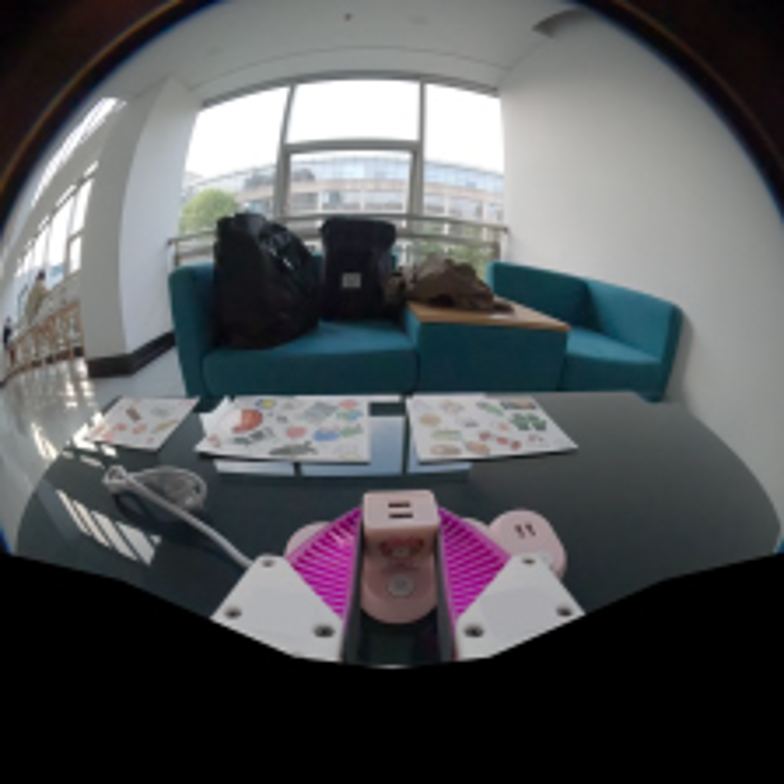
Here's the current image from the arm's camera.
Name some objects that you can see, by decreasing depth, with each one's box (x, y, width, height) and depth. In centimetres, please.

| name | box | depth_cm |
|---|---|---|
| teal sofa | [486, 262, 196, 140] | 115.2 |
| black bag | [322, 217, 74, 101] | 108.7 |
| brown jacket | [388, 252, 123, 60] | 81.4 |
| teal sofa | [168, 262, 399, 134] | 76.5 |
| black bag | [214, 214, 104, 136] | 71.9 |
| sticker sheet | [406, 396, 172, 66] | 37.9 |
| sticker sheet | [196, 396, 175, 66] | 37.0 |
| white cable | [105, 466, 101, 45] | 21.0 |

